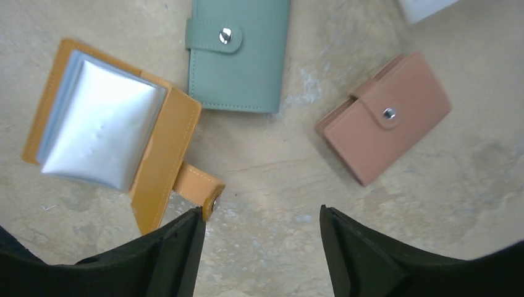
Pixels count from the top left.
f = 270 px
In this shot, the vertical image direction of the teal wallet with respect to the card holder seen at (395, 107) is up.
With respect to the teal wallet, the card holder seen at (395, 107) is positioned to the right in the frame.
